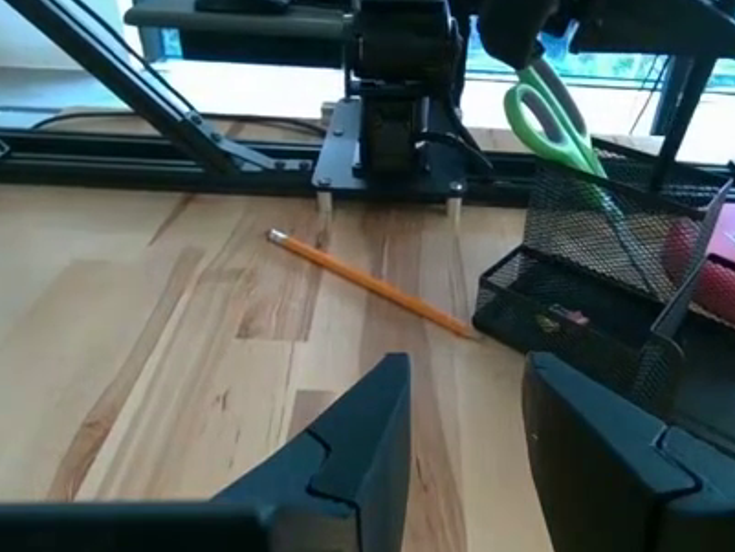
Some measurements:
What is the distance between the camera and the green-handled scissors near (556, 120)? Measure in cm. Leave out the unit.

34.2

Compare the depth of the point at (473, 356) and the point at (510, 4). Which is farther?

point at (473, 356)

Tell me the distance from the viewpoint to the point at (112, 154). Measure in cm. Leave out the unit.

55.8

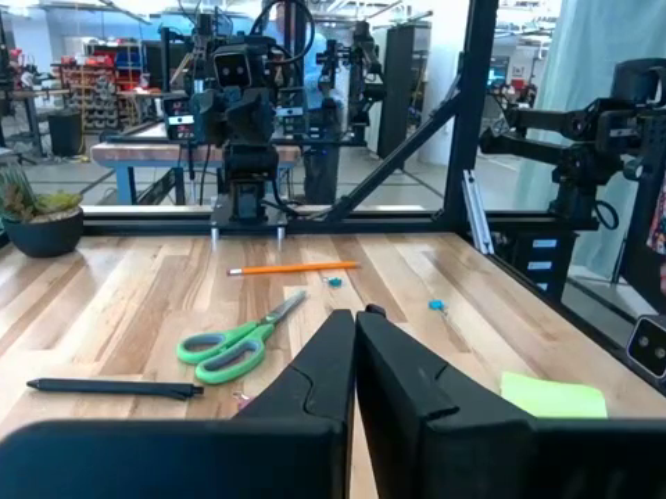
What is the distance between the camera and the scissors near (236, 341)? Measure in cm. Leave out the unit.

43.5

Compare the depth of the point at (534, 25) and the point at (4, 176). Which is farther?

point at (534, 25)

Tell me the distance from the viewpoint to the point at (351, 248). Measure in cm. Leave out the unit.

71.3

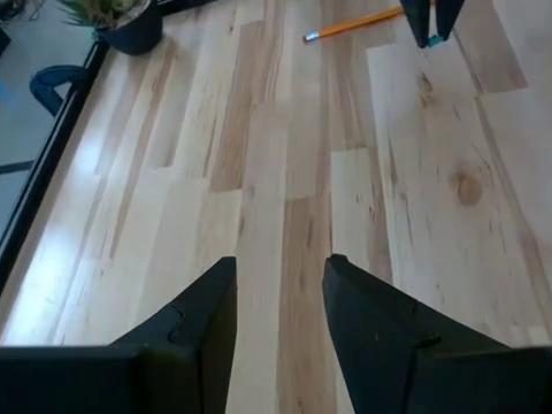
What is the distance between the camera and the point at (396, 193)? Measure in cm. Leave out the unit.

32.6

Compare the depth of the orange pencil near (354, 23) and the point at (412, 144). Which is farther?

orange pencil near (354, 23)

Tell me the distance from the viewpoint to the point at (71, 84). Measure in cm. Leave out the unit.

55.6

